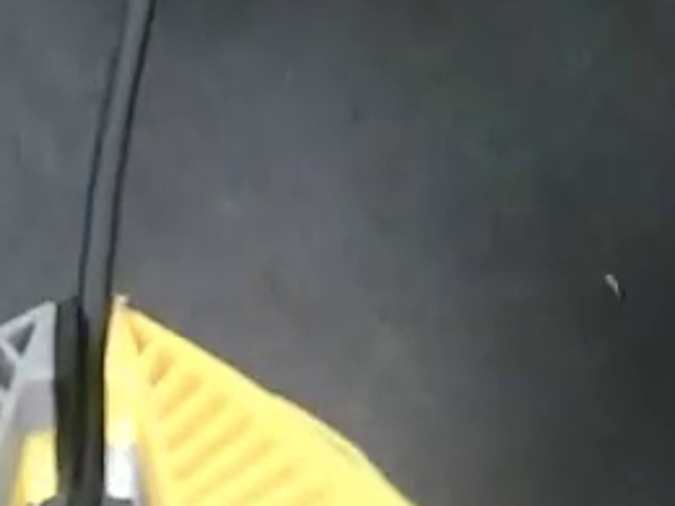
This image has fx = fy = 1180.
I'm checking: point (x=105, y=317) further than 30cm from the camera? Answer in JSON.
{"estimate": false}
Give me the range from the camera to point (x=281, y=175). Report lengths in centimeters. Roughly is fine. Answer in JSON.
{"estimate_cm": 17}
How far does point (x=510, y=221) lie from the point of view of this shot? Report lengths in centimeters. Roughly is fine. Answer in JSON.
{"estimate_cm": 17}
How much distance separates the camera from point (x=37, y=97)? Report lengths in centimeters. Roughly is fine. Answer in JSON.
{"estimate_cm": 17}
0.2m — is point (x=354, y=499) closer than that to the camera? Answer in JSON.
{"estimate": true}
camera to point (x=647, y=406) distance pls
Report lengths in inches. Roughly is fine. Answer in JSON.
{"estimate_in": 7}
